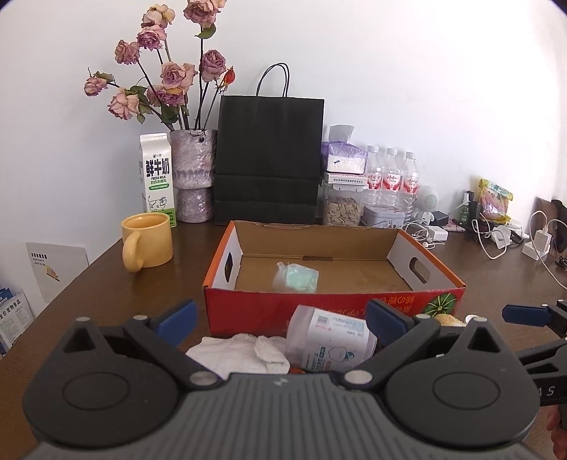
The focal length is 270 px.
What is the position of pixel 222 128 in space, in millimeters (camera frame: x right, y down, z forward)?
(-141, -256, 584)

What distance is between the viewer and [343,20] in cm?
56.2

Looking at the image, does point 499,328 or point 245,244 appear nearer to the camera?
point 499,328

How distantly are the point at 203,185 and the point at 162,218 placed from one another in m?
0.183

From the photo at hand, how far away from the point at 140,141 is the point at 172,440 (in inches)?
24.99

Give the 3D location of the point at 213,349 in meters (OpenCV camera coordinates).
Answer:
(-0.071, 0.118, 0.252)

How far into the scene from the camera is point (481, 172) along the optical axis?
73.0 centimetres

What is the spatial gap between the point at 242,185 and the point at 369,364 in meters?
0.600

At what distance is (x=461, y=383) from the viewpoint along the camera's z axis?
4.8cm

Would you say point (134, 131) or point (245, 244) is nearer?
point (245, 244)

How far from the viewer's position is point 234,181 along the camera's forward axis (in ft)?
2.057

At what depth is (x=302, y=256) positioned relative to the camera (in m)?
0.500

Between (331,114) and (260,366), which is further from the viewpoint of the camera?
(331,114)

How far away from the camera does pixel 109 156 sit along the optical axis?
68.3cm

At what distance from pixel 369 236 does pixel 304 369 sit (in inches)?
12.46

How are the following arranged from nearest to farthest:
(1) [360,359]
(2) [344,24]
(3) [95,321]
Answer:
(1) [360,359], (3) [95,321], (2) [344,24]

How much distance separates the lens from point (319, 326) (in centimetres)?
22.8

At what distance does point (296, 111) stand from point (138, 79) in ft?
1.628

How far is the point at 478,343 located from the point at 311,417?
70mm

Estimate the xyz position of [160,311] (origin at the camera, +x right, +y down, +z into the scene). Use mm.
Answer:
(-167, 103, 326)

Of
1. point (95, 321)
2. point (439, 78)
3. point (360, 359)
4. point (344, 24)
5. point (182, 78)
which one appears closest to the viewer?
point (360, 359)

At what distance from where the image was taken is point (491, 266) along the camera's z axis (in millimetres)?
503

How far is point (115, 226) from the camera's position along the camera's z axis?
76.7cm
